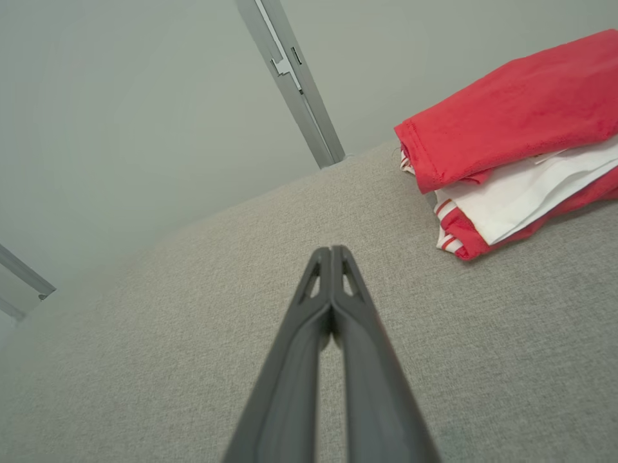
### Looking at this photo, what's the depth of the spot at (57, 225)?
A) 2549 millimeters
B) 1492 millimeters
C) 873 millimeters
C) 873 millimeters

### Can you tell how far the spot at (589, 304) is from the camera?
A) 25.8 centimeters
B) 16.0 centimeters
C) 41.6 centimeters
B) 16.0 centimeters

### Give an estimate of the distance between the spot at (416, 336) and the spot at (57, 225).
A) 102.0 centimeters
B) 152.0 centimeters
A) 102.0 centimeters

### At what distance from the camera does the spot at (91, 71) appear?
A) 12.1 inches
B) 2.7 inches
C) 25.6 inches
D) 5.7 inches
C) 25.6 inches

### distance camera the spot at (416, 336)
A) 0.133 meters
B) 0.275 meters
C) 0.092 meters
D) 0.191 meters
D) 0.191 meters

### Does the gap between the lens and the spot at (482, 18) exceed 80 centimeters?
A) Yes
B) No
B) No

